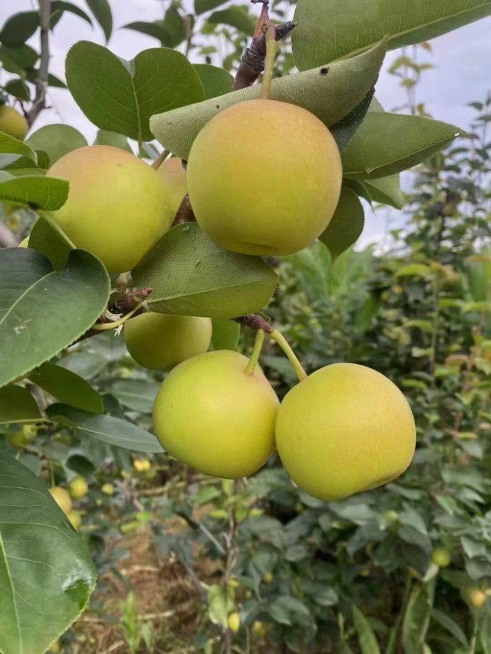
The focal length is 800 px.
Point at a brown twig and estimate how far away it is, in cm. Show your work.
Pixel: (257, 57)
Edge pixels: (232, 90), (288, 21)
Apparent span = √((288 − 232)² + (90 − 21)²) = 89 px
Actual span ≈ 4.5 cm
Distance from the camera = focal length × actual span ÷ apparent span = 800 × 4.5 ÷ 89 = 40.4 cm
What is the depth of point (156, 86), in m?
0.459
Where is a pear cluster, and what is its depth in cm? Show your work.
Pixel: (302, 428)
Edge pixels: (155, 407), (414, 440)
Apparent span = √((414 − 155)² + (440 − 407)²) = 261 px
Actual span ≈ 13.9 cm
Distance from the camera = focal length × actual span ÷ apparent span = 800 × 13.9 ÷ 261 = 42.6 cm
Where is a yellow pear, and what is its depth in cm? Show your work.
Pixel: (264, 178)
Edge pixels: (247, 254), (282, 102)
Apparent span = √((282 − 247)² + (254 − 102)²) = 156 px
Actual span ≈ 7.0 cm
Distance from the camera = focal length × actual span ÷ apparent span = 800 × 7.0 ÷ 156 = 35.9 cm
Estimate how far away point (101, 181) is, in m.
0.391
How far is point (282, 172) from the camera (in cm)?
35.1
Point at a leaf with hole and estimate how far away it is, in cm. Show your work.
Pixel: (203, 276)
Edge pixels: (137, 265), (274, 290)
Apparent span = √((274 − 137)² + (290 − 265)²) = 139 px
Actual span ≈ 7.1 cm
Distance from the camera = focal length × actual span ÷ apparent span = 800 × 7.1 ÷ 139 = 40.9 cm
